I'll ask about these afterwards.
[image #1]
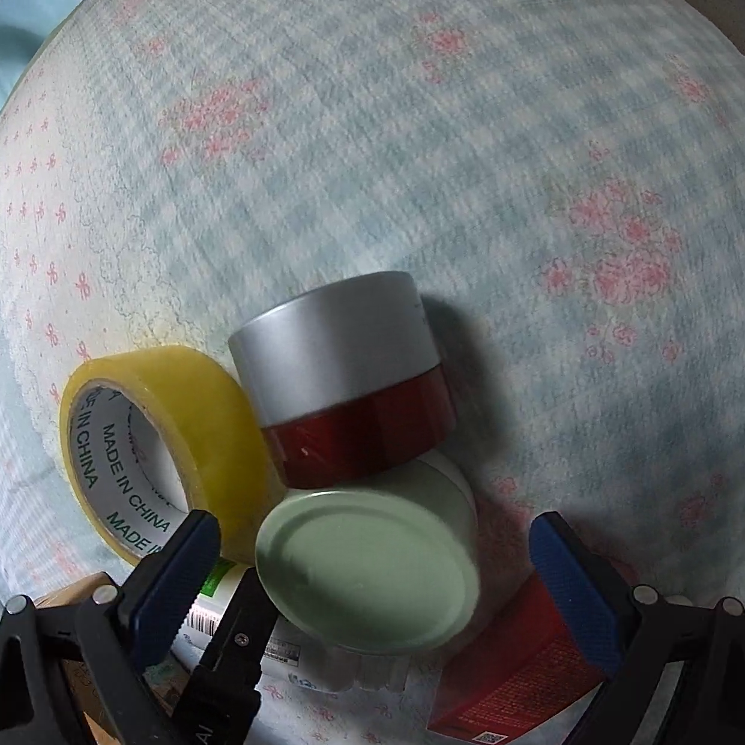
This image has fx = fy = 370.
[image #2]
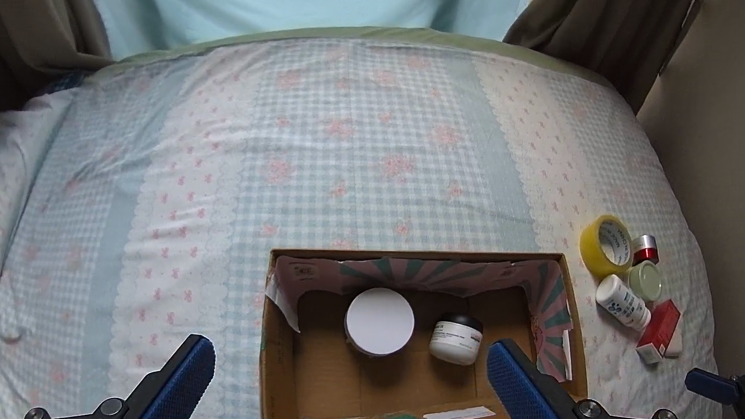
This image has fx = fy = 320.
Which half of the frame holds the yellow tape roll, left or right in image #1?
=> left
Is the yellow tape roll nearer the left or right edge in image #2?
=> right
